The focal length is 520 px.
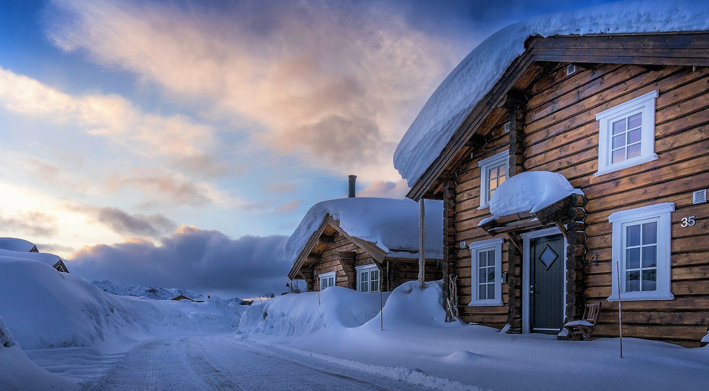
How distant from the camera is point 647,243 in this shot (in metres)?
8.89

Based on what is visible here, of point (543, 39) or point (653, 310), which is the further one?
point (543, 39)

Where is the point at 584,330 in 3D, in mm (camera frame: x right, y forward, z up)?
(4263, 9520, -2490)

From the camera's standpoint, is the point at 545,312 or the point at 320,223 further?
the point at 320,223

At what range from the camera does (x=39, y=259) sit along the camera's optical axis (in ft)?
117

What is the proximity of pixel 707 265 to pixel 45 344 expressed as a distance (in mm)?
13938

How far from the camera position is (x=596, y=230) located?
391 inches

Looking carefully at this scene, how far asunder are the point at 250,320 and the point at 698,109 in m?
21.5

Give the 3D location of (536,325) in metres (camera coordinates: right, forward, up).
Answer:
(4.09, 11.61, -2.94)

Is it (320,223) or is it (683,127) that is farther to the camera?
(320,223)

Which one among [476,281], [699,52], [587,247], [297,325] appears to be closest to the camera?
[699,52]

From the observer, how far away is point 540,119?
11.8 meters

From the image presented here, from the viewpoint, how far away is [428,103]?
14.1 meters

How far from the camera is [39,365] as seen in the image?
944 centimetres

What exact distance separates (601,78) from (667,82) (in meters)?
1.54

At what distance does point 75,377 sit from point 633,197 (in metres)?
9.83

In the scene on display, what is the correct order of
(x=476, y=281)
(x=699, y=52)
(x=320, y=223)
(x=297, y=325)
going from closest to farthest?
(x=699, y=52) < (x=476, y=281) < (x=297, y=325) < (x=320, y=223)

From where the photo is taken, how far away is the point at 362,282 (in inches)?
840

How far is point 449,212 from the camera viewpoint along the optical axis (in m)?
15.0

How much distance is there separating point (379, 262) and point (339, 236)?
5069 mm

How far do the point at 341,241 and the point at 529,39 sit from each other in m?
13.6

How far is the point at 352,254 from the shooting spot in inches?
857

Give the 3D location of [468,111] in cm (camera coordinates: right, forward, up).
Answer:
(296, 1321, 218)
